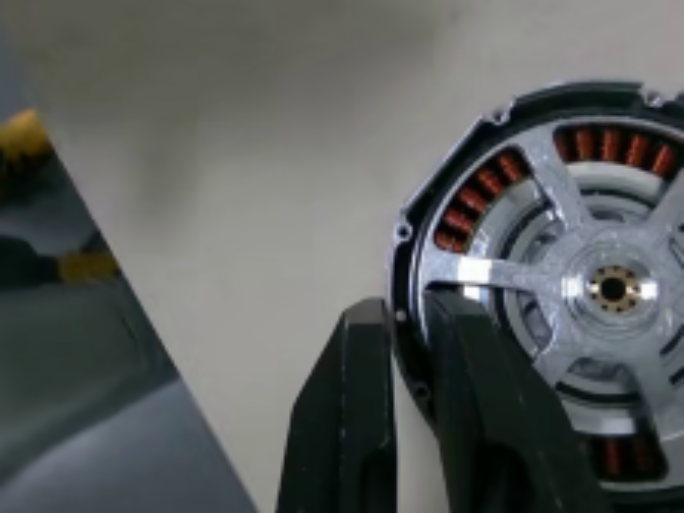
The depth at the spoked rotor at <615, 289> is 9 centimetres.
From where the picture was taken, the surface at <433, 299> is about 10 centimetres away.
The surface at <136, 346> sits 29 centimetres from the camera.
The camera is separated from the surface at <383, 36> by 14 centimetres.
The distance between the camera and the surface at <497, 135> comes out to 10 centimetres.
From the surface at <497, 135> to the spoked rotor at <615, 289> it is 4 centimetres.
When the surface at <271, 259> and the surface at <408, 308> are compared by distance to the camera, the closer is the surface at <408, 308>.
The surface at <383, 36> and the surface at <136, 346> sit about 23 centimetres from each other.
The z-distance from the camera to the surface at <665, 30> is 13 centimetres.
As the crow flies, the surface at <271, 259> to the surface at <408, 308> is 5 centimetres.
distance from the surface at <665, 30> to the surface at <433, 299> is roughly 11 centimetres
